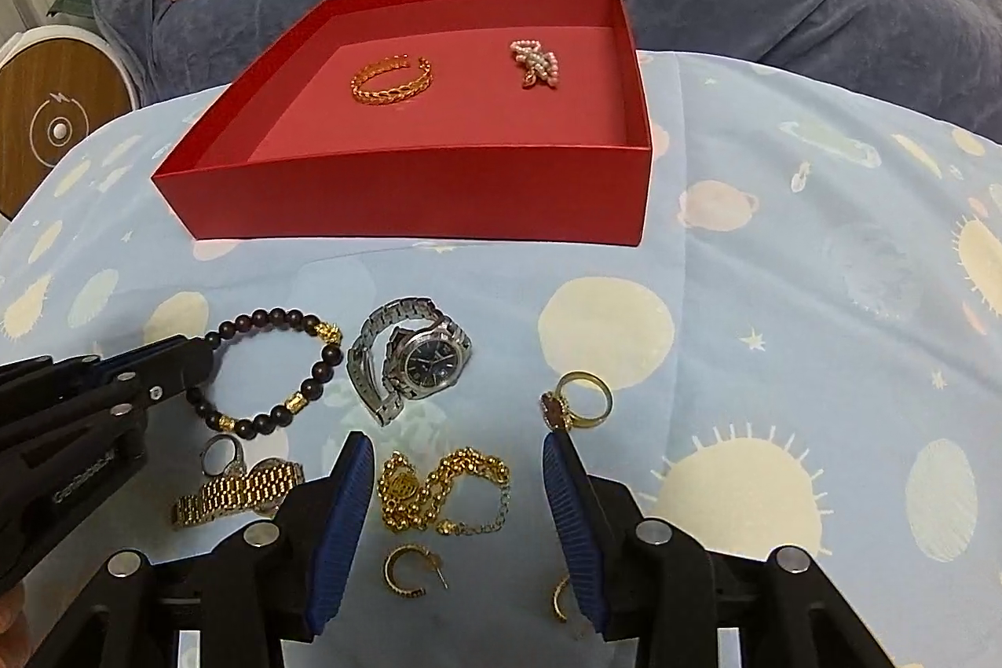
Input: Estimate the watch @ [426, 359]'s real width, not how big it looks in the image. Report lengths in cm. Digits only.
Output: 4.3
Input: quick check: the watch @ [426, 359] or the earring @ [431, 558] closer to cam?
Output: earring
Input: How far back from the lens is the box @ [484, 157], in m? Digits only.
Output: 0.168
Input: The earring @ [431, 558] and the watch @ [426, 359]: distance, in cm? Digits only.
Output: 6.6
